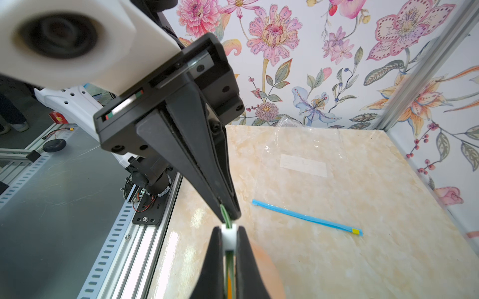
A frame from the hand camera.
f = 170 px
the blue strip at pixel 267,206 left-right offset relative to the gripper:
84 mm right
the blue strip at pixel 267,206 along-axis offset from the fingertips:
264 mm
